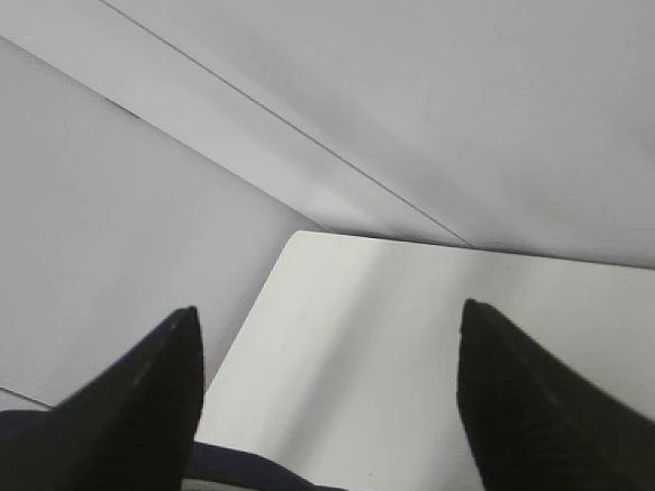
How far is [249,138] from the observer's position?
0.458m

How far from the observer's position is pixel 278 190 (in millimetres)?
665

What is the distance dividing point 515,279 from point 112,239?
21.01 inches

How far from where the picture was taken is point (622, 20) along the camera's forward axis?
0.130 meters

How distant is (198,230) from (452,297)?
452 millimetres

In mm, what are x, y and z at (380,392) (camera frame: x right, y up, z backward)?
(37, -104, -392)

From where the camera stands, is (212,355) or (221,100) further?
(212,355)

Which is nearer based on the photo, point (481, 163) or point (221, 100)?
point (481, 163)

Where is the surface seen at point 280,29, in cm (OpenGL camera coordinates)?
(-1.9, 8.9, -22.5)

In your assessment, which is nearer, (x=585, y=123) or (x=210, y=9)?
(x=585, y=123)

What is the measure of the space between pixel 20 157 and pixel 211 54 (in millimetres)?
470

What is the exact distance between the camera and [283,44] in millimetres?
238

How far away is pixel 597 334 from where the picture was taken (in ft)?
0.882

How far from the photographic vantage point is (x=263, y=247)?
784mm

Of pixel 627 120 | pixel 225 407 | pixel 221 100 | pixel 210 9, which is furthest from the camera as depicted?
pixel 225 407

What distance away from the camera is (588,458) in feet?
0.220

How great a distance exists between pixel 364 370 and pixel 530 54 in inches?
12.07

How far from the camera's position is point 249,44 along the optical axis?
0.256 m

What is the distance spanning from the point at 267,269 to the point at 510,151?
59.2cm

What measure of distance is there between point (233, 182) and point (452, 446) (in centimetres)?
52.5

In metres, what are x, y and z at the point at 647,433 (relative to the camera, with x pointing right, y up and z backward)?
(0.042, -0.025, -0.073)

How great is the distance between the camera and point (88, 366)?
27.97 inches

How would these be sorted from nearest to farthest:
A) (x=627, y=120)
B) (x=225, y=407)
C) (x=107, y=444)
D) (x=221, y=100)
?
(x=107, y=444)
(x=627, y=120)
(x=221, y=100)
(x=225, y=407)
